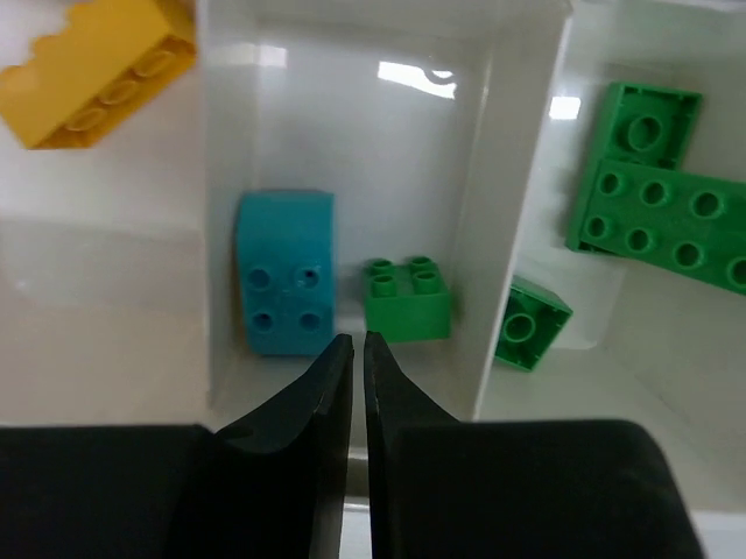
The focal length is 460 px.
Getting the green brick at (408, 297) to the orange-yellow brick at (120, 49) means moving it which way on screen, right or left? left
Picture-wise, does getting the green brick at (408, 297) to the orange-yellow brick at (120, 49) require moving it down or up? up
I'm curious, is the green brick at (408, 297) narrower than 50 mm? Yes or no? yes
